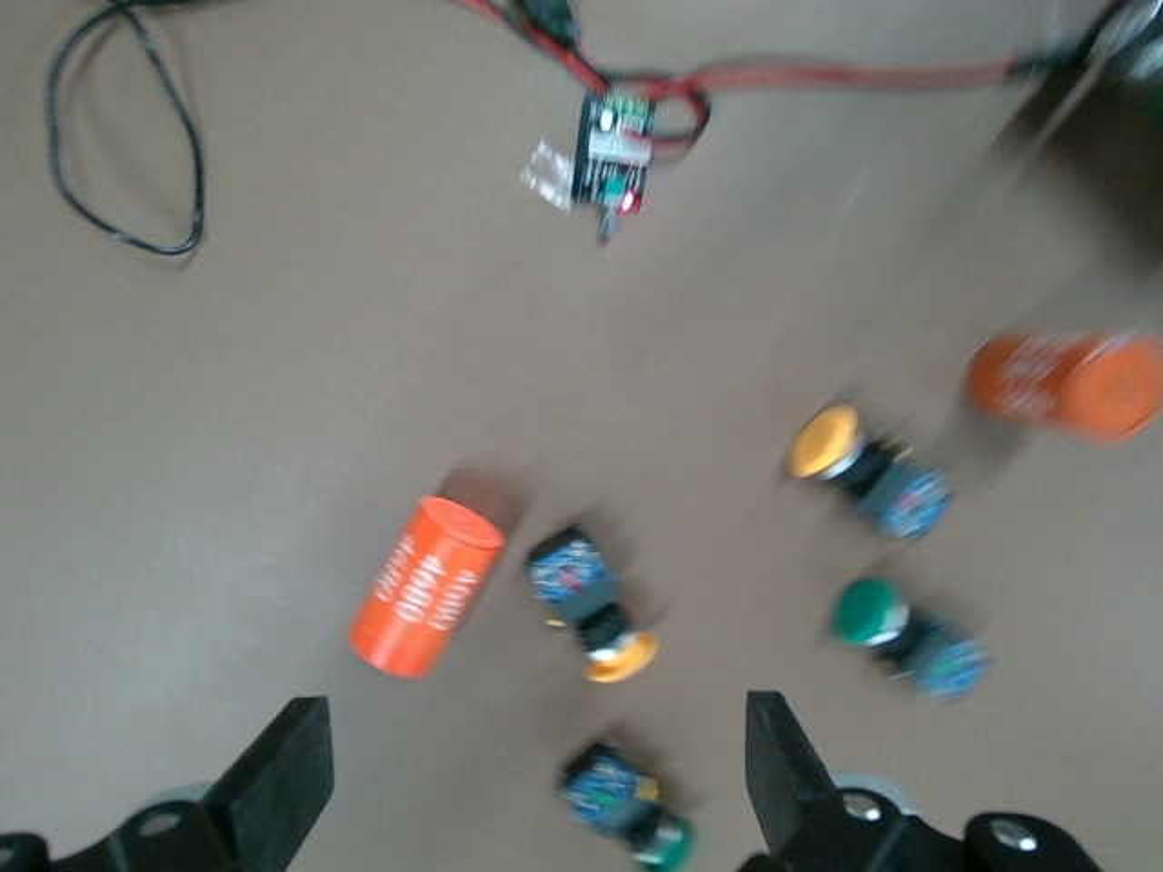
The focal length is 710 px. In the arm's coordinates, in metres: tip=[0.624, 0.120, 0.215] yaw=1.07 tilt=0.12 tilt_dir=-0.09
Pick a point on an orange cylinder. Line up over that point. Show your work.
Orange cylinder: at (429, 580)
Spot straight below the gripper: (549, 481)
Gap right in the picture ≈ -0.058 m
Gap up in the picture ≈ -0.034 m
Picture right, in the arm's axes = (cos(yaw), sin(yaw)) = (cos(1.07), sin(1.07)) = (0.480, 0.877)
Picture up, in the arm's axes = (-sin(yaw), cos(yaw)) = (-0.877, 0.480)
Move = gap right × picture right + gap up × picture up = -0.058 × (0.480, 0.877) + (-0.034) × (-0.877, 0.480) = (0.002, -0.067) m
New position = tip + move = (0.624, 0.120) + (0.002, -0.067) = (0.626, 0.053) m
Distance to move = √(0.002² + (-0.067)²) = 0.067 m
Lined up to begin with (within 0.02 m)? 0.067 ≥ 0.02, so no
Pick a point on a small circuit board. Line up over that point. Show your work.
Small circuit board: at (615, 128)
Spot straight below the gripper: (549, 481)
Gap right in the picture ≈ 0.037 m
Gap up in the picture ≈ 0.176 m
Picture right, in the arm's axes = (cos(yaw), sin(yaw)) = (cos(1.07), sin(1.07)) = (0.480, 0.877)
Picture up, in the arm's axes = (-sin(yaw), cos(yaw)) = (-0.877, 0.480)
Move = gap right × picture right + gap up × picture up = 0.037 × (0.480, 0.877) + 0.176 × (-0.877, 0.480) = (-0.137, 0.117) m
New position = tip + move = (0.624, 0.120) + (-0.137, 0.117) = (0.487, 0.237) m
Distance to move = √((-0.137)² + 0.117²) = 0.180 m
Lined up to begin with (within 0.02 m)? 0.180 ≥ 0.02, so no
